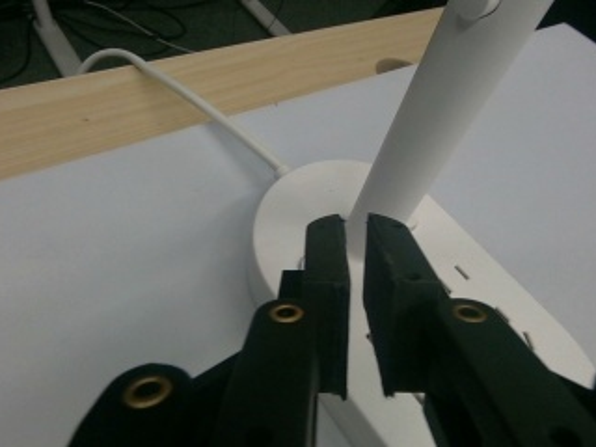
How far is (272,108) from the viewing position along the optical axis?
0.270 m

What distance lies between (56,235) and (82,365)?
0.065m

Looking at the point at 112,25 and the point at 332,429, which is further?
the point at 112,25

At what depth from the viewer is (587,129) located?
324 millimetres

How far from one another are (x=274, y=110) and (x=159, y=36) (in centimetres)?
146.6

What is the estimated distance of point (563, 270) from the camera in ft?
0.764

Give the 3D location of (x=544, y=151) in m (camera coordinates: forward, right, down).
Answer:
(0.296, 0.187, -0.054)

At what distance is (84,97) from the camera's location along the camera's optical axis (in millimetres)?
276

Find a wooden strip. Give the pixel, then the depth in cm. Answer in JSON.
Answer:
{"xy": [34, 131], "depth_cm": 25.2}

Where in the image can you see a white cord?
(198, 101)

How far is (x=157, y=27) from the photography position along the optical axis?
1.535 metres

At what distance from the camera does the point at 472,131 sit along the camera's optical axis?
0.294 m

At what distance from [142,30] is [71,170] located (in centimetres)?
151.4

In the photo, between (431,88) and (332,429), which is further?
(332,429)

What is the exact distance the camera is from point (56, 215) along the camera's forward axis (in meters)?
0.199

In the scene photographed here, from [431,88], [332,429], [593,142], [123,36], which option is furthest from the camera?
[123,36]

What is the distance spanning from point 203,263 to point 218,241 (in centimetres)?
1.4

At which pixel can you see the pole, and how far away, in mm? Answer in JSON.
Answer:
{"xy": [444, 103], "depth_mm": 109}

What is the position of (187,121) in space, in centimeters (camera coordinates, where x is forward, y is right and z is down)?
(27.9, -7.5, -6.9)

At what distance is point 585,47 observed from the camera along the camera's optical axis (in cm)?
41.2
